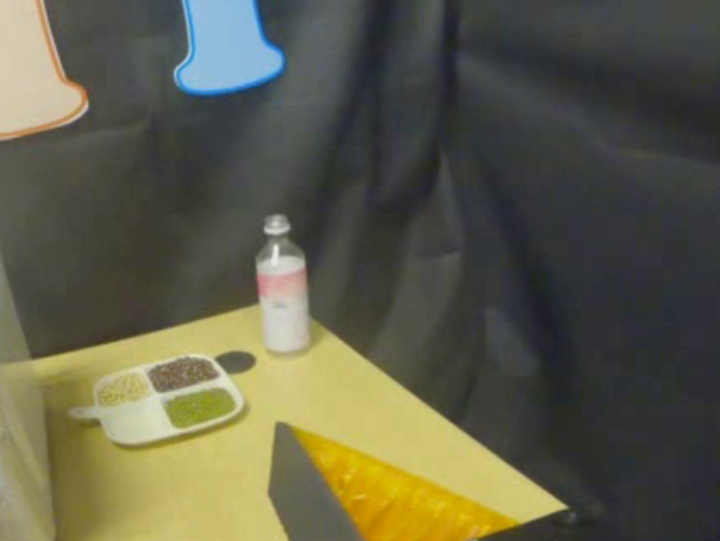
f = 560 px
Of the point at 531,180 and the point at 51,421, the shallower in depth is the point at 51,421.
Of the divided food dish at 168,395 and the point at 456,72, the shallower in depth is the divided food dish at 168,395.
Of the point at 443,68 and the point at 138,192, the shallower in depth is the point at 138,192.
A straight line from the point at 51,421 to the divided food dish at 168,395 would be 0.142 m long.
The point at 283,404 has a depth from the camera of 0.591 m.
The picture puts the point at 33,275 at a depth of 0.610 m.
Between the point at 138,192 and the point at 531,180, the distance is 0.610 m.
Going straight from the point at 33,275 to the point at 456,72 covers 0.761 m.
